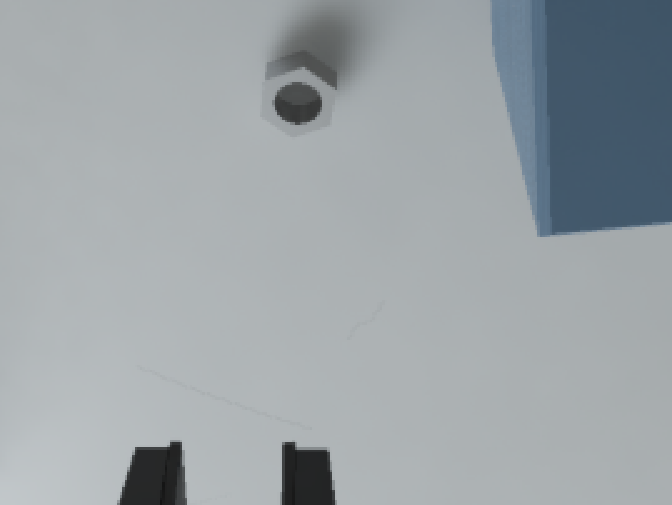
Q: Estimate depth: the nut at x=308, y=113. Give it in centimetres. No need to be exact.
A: 20 cm
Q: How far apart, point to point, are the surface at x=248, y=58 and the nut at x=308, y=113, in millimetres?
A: 15 mm
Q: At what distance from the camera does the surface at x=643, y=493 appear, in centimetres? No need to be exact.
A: 27 cm
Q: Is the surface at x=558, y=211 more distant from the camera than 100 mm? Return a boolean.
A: true
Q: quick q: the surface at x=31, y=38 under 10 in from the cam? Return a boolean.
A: true
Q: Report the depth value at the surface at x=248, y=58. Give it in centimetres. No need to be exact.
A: 20 cm
